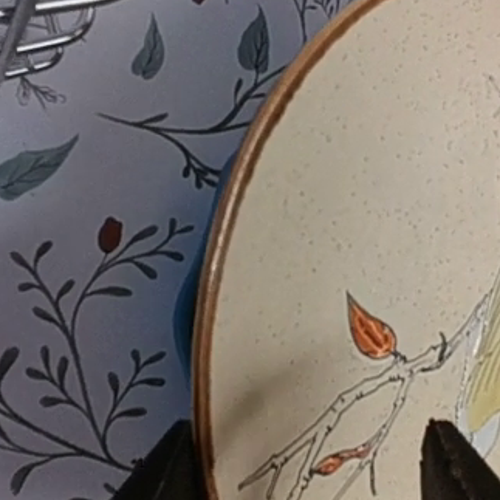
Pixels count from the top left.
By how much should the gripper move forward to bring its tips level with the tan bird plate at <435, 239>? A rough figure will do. 5 cm
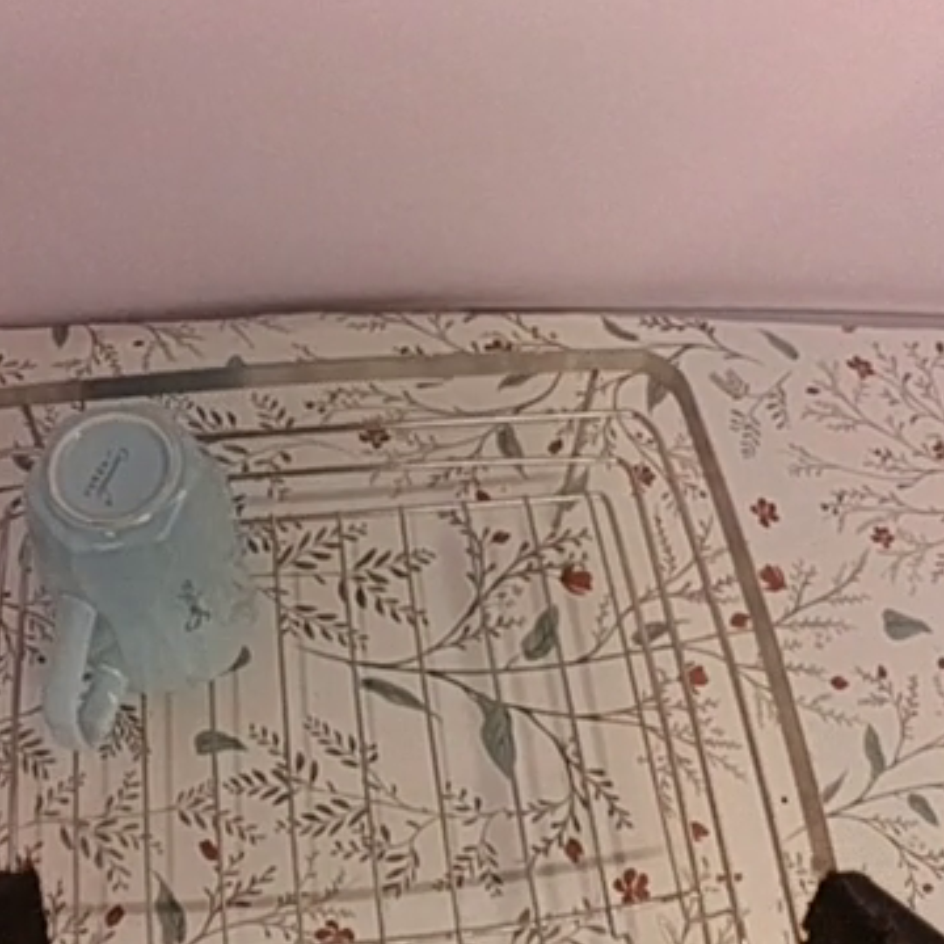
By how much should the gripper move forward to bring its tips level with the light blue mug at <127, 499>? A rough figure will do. 19 cm
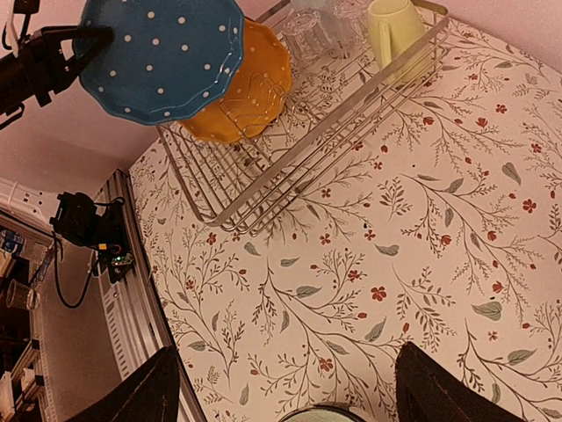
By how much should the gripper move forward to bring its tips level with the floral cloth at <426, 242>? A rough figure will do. 19 cm
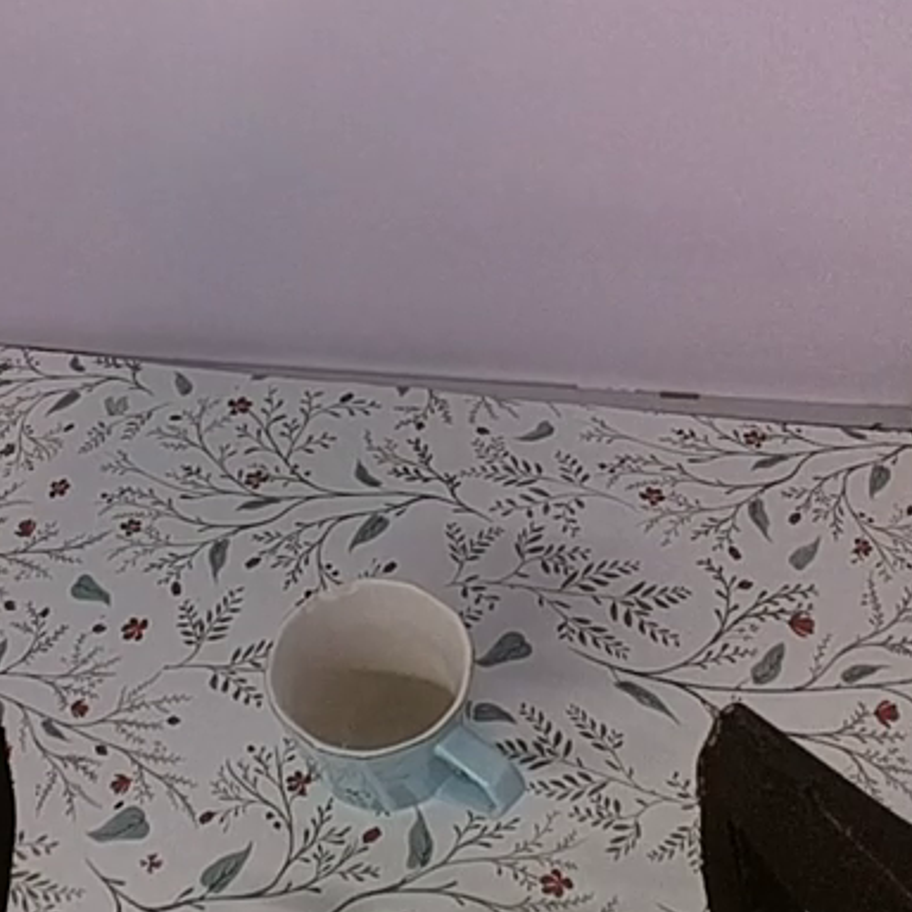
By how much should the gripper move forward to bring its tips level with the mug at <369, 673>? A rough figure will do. 20 cm
